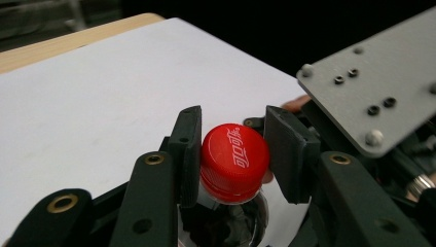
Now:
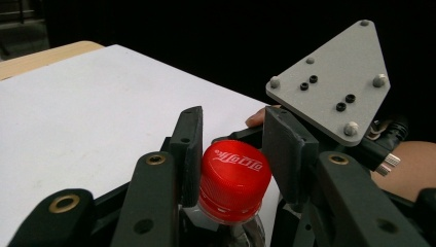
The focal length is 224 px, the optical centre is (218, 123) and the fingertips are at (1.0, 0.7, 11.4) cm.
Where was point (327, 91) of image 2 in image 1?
[365, 89]
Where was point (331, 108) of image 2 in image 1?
[362, 110]
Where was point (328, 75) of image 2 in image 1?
[374, 71]
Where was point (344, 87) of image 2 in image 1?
[389, 88]
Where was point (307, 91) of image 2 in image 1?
[342, 86]
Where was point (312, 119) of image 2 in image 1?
[335, 120]
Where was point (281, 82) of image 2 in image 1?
[314, 72]
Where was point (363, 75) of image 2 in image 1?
[419, 77]
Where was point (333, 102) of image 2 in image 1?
[367, 103]
